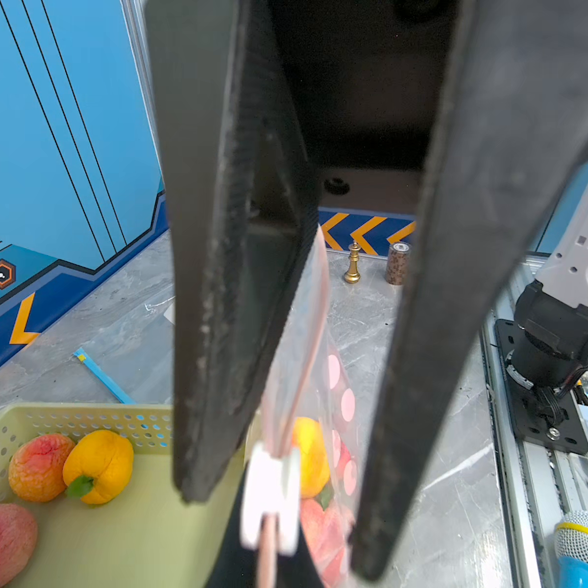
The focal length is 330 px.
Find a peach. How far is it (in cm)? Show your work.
Position in the image: (36, 470)
Opposite edges: (11, 461), (62, 471)
Size in pixels = sqrt((62 - 11)**2 + (471 - 461)**2) = 52 px
Actual size ~ 5.2 cm
Depth = focal length * actual size / size in pixels = 330 * 5.2 / 52 = 33.0 cm
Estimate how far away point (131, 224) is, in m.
0.795
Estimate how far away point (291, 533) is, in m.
0.067
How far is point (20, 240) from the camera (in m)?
0.570
